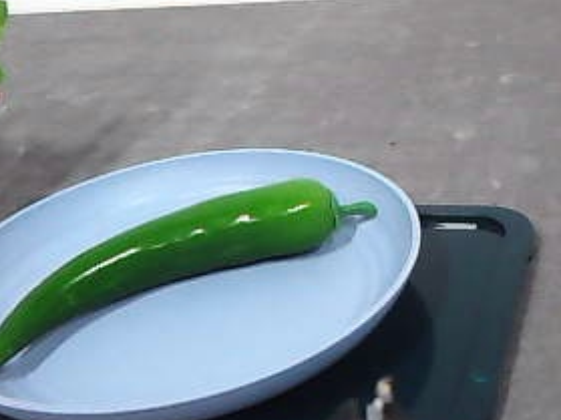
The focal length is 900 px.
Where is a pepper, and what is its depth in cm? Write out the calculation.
Location: (286, 218)
Edges: (3, 322), (332, 196)
Size in pixels = √((332 - 3)² + (322 - 196)²) = 352 px
True size ≈ 14.1 cm
Distance = focal length × true size / size in pixels = 900 × 14.1 / 352 = 36.1 cm
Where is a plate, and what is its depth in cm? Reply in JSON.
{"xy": [198, 348], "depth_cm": 35.3}
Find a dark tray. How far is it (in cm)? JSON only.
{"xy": [447, 338], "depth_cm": 34.6}
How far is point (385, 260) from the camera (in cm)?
37.5
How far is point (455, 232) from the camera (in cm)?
41.0
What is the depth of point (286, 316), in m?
0.36
